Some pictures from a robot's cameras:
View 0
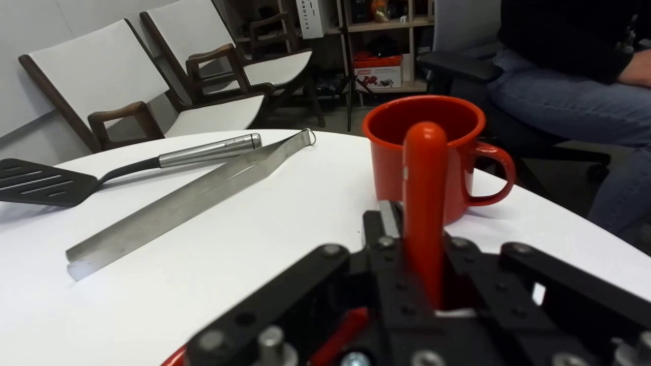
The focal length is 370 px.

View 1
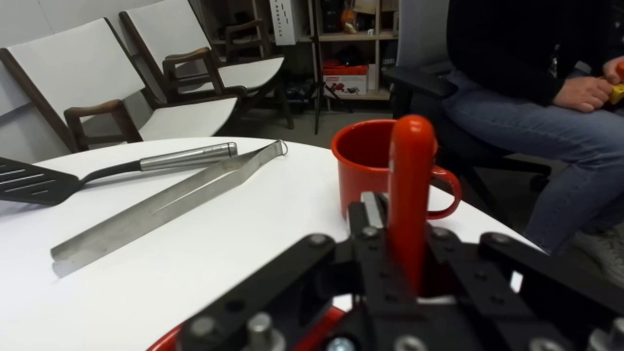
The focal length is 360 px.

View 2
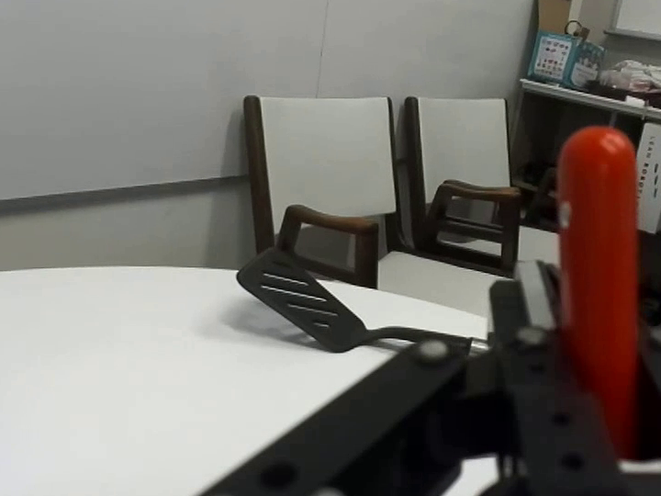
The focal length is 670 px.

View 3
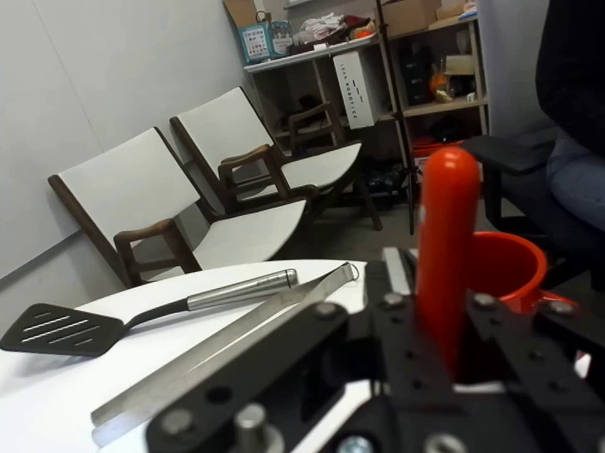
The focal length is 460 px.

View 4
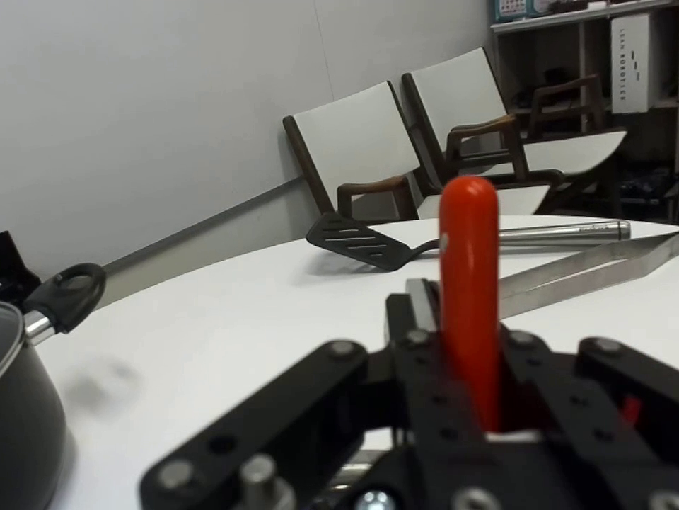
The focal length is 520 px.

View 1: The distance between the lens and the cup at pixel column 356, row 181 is 30 cm.
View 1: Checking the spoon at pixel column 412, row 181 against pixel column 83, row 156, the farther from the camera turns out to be pixel column 83, row 156.
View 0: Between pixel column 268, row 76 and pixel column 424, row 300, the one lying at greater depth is pixel column 268, row 76.
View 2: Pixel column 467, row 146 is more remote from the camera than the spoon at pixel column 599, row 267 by 210 cm.
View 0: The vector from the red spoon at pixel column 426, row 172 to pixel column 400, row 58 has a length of 229 cm.
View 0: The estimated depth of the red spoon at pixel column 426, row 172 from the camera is 11 cm.
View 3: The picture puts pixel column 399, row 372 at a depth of 9 cm.
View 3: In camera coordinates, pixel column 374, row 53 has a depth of 218 cm.
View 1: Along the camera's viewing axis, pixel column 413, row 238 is 12 cm out.
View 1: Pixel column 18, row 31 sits 129 cm from the camera.
